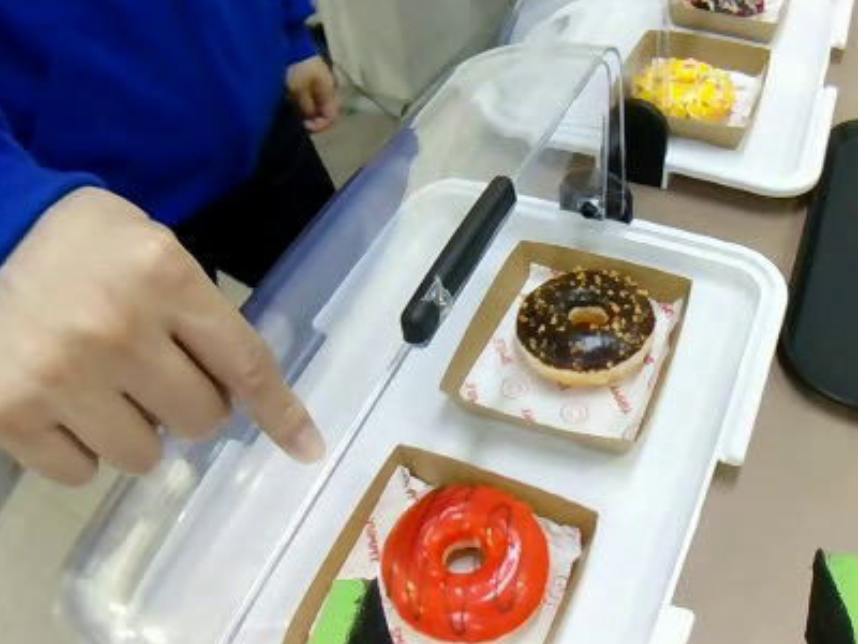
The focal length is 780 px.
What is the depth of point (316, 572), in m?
0.409
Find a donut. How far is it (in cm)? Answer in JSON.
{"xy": [479, 606], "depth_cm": 38.9}
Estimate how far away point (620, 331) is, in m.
0.509
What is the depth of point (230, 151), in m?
0.682
